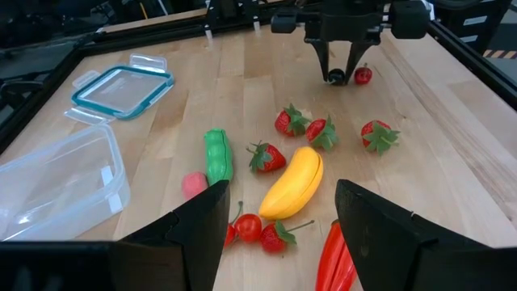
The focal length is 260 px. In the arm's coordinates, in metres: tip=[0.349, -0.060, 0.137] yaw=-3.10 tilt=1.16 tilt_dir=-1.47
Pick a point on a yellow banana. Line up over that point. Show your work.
Yellow banana: at (292, 182)
Spot straight below the gripper: below the picture
Error right in the picture ≈ 0.005 m
Error up in the picture ≈ 0.091 m
Picture right, in the arm's axes = (cos(yaw), sin(yaw)) = (cos(-3.10), sin(-3.10)) = (-0.999, -0.042)
Picture up, in the arm's axes = (-sin(yaw), cos(yaw)) = (0.042, -0.999)
Move = error right * picture right + error up * picture up = 0.005 * (-0.999, -0.042) + 0.091 * (0.042, -0.999) = (-0.001, -0.091) m
New position = tip + move = (0.349, -0.060) + (-0.001, -0.091) = (0.348, -0.151) m
Distance to move = sqrt((-0.001)^2 + (-0.091)^2) = 0.091 m
Lined up before moving (within 0.02 m)? 0.091 >= 0.02, so no
